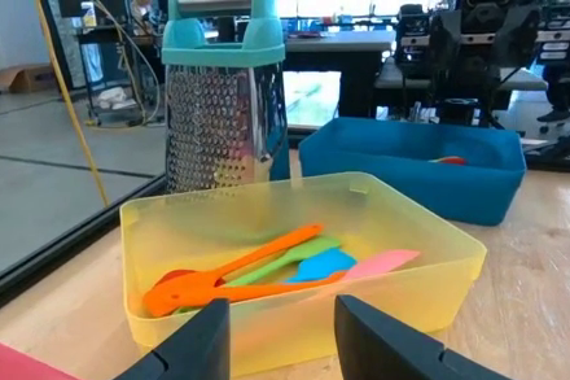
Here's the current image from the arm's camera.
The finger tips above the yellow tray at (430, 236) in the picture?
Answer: No.
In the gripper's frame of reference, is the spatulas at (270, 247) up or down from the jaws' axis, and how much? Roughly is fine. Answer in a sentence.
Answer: The up/down offset of the spatulas at (270, 247) from the tool axis, in the tool frame, is 9cm down.
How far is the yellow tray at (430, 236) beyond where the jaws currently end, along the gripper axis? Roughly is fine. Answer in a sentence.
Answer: The remaining forward travel before the fingers are even with the yellow tray at (430, 236) is 23cm.
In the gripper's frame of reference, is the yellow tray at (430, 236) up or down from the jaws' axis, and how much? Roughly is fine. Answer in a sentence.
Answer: The TCP, moving up or down in the gripper's frame to center on the yellow tray at (430, 236), needs to go 6cm down.
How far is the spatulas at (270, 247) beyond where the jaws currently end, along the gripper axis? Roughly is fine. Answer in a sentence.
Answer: The remaining forward travel before the fingers are even with the spatulas at (270, 247) is 28cm.
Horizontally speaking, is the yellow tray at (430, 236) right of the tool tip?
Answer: yes
